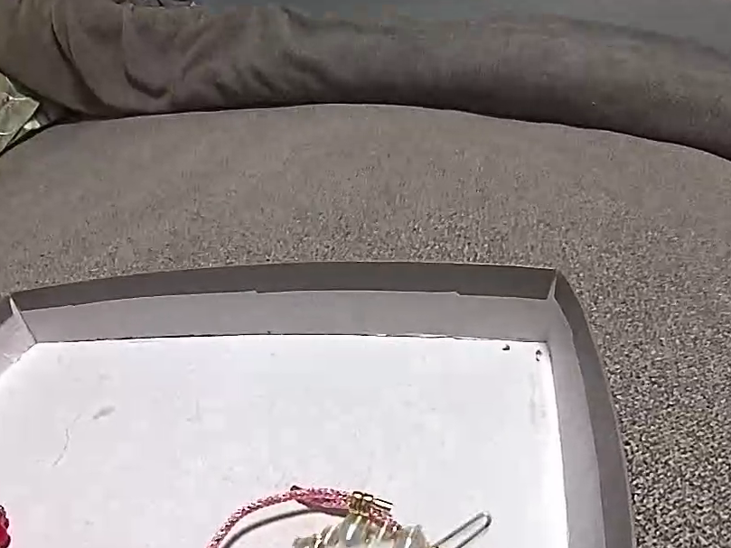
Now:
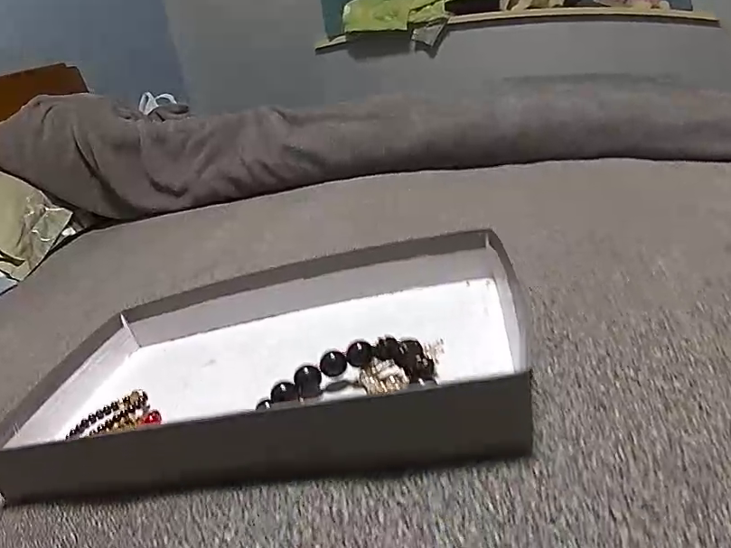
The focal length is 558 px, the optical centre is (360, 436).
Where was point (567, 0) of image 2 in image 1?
out of view
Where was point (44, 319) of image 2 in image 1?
out of view
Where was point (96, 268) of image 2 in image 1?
[42, 180]
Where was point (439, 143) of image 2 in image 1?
[475, 80]
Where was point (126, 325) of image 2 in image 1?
[18, 313]
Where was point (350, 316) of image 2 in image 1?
[319, 366]
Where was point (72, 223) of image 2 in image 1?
[37, 115]
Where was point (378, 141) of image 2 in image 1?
[400, 65]
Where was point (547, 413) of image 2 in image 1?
out of view
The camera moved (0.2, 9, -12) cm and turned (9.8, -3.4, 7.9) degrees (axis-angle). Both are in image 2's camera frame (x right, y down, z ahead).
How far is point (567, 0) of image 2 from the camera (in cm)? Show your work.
Same point in image 1: out of view, so can't triangulate
Depth by eye: about 169.3 cm
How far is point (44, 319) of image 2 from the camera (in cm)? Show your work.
Same point in image 1: out of view, so can't triangulate
Depth by eye: about 60.4 cm
